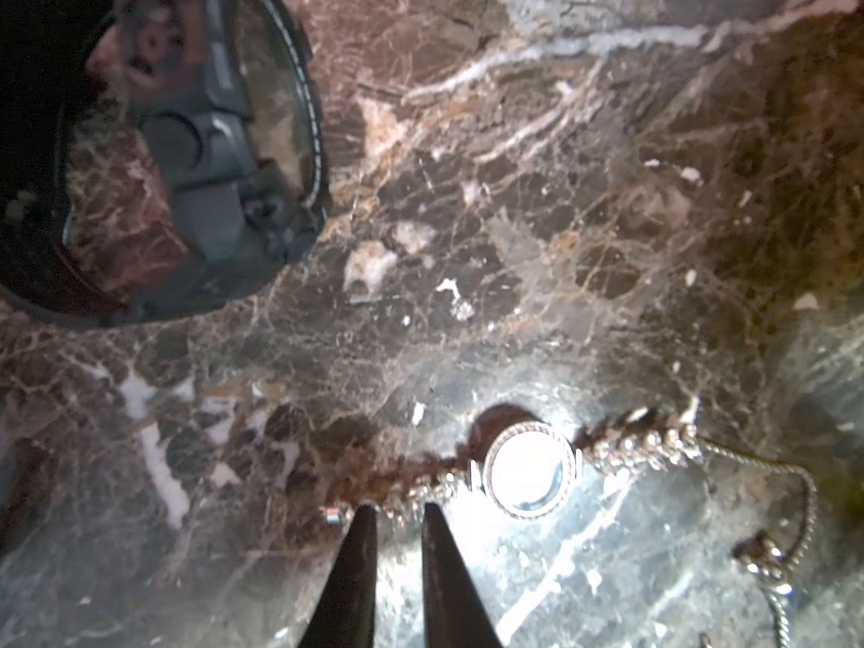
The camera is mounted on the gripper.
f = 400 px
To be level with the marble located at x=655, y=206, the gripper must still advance two inches.
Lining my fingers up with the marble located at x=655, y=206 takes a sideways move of three inches right.
